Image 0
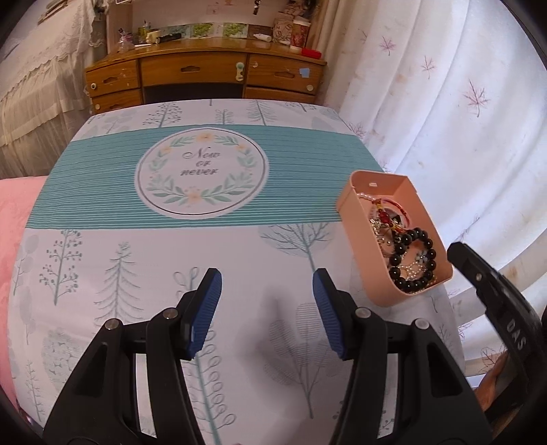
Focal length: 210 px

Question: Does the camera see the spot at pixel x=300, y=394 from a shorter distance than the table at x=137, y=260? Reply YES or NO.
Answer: YES

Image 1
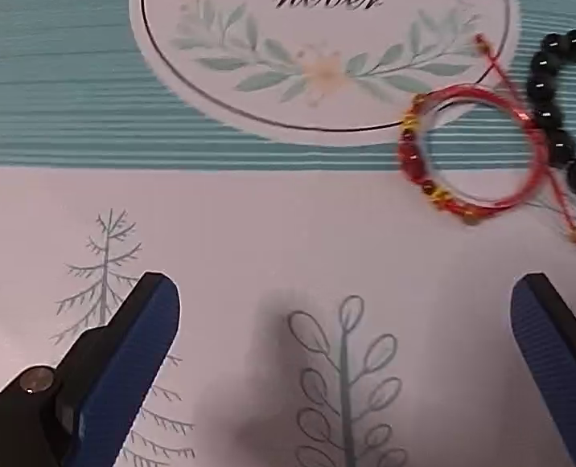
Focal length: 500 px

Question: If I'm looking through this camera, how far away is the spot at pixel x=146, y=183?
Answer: 18.8 cm

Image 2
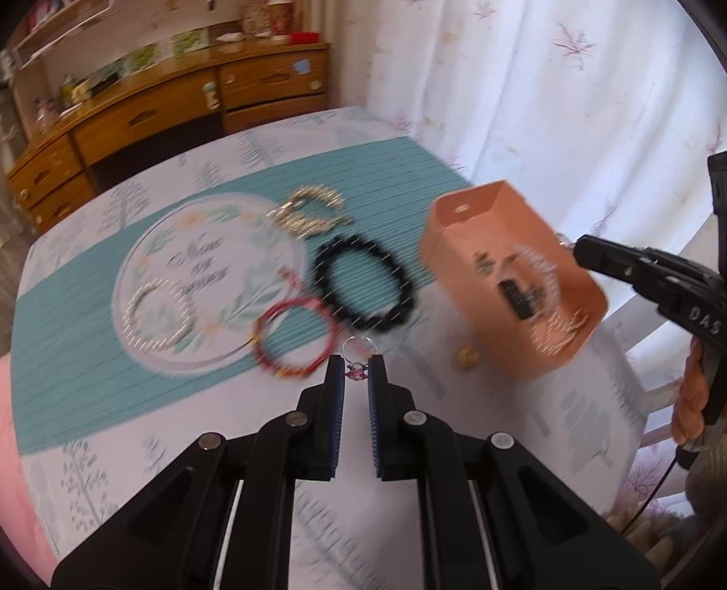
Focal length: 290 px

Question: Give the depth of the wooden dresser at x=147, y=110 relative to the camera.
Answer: 50.5 cm

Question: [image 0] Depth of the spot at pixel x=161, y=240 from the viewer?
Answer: 21.3 cm

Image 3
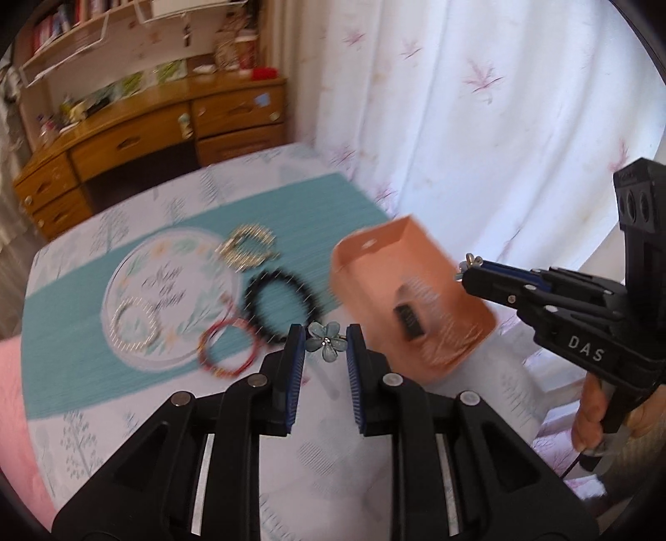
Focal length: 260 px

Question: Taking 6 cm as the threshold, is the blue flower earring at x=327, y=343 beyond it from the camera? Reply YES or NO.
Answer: YES

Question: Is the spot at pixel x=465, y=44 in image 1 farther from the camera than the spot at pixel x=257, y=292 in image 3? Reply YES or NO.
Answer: NO

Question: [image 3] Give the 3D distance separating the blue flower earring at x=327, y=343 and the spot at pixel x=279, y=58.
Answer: 107.7 cm

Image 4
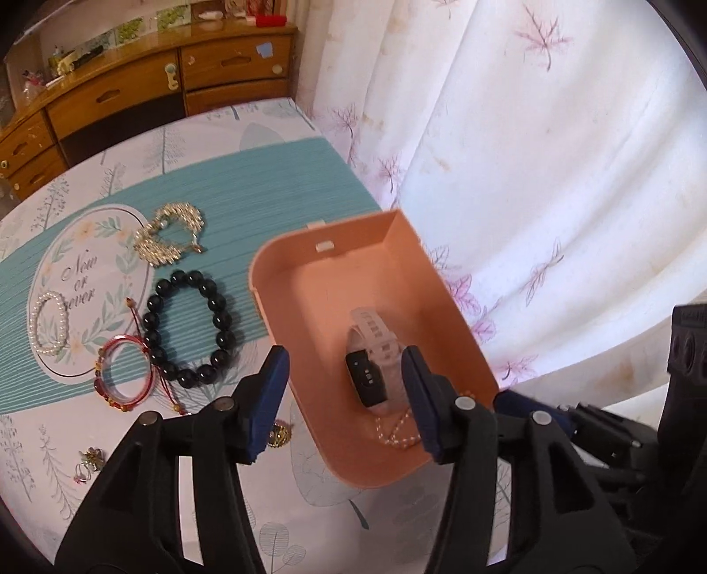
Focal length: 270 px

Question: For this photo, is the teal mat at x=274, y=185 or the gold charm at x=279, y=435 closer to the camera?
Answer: The gold charm

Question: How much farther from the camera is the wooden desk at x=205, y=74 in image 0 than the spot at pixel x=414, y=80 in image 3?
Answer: 38.7 cm

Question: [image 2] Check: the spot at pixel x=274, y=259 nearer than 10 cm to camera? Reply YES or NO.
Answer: NO

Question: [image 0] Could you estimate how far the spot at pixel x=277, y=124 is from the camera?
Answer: 40.0 cm

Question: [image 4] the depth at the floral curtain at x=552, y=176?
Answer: 21.3 cm

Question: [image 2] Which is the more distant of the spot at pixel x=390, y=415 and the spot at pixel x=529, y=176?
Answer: The spot at pixel x=529, y=176

